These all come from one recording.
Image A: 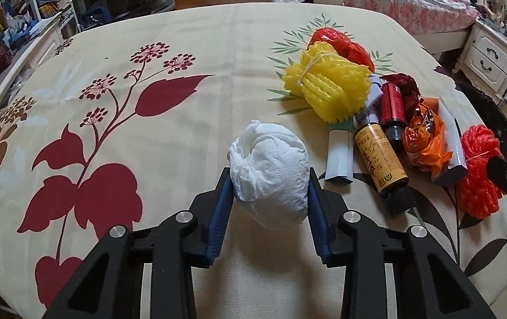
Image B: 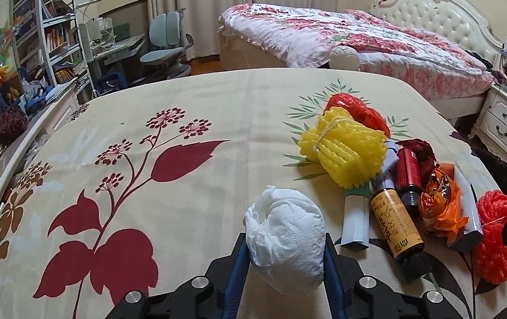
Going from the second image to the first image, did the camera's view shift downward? yes
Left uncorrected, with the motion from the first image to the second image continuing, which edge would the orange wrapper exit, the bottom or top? bottom
